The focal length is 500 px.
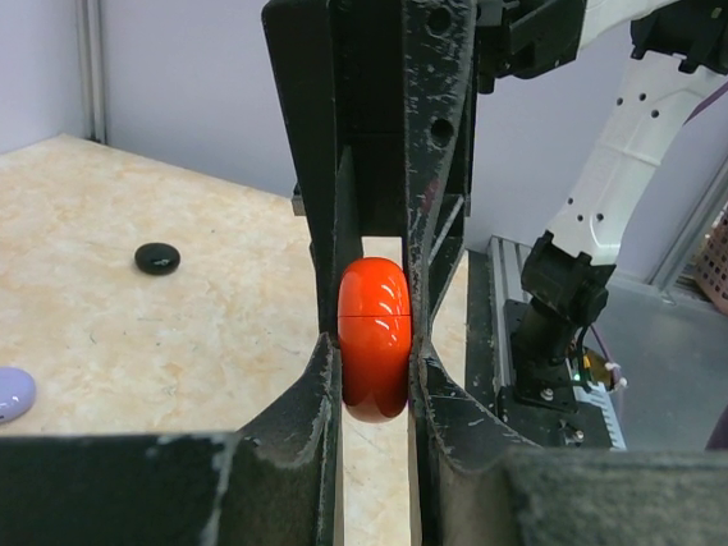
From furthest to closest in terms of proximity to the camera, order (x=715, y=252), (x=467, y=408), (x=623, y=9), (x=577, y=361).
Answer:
(x=715, y=252) → (x=577, y=361) → (x=623, y=9) → (x=467, y=408)

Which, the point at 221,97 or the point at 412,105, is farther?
the point at 221,97

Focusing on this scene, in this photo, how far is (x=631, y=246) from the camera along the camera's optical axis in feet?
2.71

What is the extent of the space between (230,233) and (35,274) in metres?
0.24

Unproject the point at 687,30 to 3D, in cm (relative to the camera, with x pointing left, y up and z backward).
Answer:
(-26.5, 19.9, -40.2)

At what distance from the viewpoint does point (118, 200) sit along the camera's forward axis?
27.59 inches

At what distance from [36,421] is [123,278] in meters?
0.20

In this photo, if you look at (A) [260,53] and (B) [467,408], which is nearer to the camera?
(B) [467,408]

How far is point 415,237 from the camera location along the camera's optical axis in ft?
0.53

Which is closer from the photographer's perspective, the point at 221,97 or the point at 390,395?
the point at 390,395

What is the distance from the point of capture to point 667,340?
0.70 m

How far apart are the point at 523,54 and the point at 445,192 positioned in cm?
11.2

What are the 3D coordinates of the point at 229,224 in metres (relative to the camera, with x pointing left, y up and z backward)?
(0.189, 0.068, -0.713)

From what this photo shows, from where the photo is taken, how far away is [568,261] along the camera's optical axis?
0.51m

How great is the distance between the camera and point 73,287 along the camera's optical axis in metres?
0.53

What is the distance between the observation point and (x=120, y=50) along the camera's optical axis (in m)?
0.84

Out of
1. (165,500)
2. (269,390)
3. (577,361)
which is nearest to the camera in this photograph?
(165,500)

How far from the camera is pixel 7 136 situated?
0.74 m

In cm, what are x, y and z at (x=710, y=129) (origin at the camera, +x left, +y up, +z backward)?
(-50.9, 21.1, -71.7)

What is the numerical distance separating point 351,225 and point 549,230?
1.290 feet

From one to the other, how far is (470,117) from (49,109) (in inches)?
33.35

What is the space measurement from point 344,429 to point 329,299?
0.31 m

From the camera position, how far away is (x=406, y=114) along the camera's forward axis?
0.524 feet
